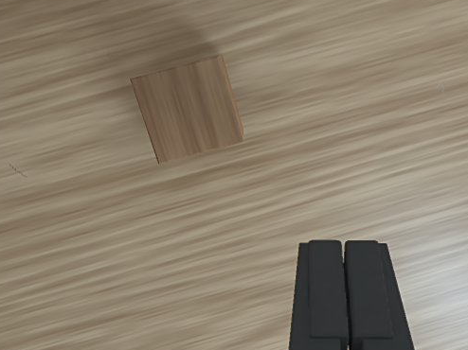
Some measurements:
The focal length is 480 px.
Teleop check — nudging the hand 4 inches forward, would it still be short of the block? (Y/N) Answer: N.
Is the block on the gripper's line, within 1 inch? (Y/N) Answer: N.
